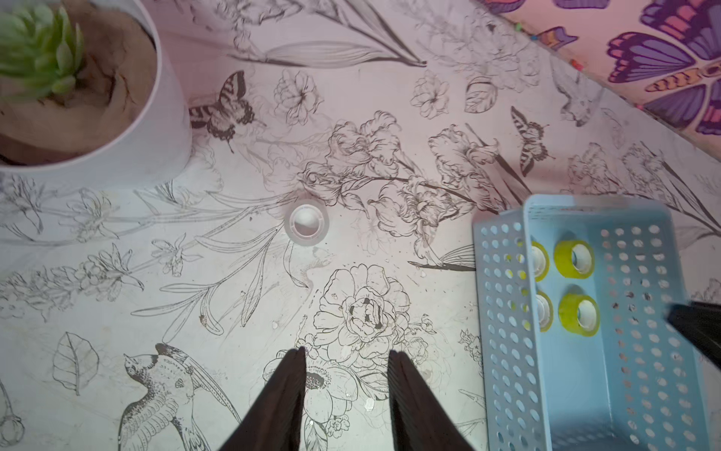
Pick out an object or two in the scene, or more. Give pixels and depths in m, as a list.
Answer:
- succulent pot (98, 128): 0.166 m

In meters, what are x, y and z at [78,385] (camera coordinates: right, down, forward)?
(-0.232, 0.132, 0.216)

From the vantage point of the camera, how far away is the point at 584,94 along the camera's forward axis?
0.402 m

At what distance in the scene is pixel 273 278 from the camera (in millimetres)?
263

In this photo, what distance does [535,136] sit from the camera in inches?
14.47

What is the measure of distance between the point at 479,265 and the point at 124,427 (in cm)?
38.4

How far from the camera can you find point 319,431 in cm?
25.3

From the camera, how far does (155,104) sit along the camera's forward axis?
0.158 m

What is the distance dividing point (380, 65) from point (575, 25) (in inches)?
12.72

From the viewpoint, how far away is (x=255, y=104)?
11.16 inches

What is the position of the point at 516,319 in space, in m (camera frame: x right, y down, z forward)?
(0.168, 0.092, 0.252)

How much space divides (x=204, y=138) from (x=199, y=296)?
0.497ft

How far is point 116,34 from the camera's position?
0.175 metres

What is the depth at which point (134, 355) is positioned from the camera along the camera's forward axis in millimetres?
228

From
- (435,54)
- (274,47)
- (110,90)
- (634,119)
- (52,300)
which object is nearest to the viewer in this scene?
(110,90)

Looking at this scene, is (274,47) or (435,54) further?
(435,54)

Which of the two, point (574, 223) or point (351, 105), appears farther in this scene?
point (574, 223)

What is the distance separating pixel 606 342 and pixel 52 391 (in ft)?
1.992
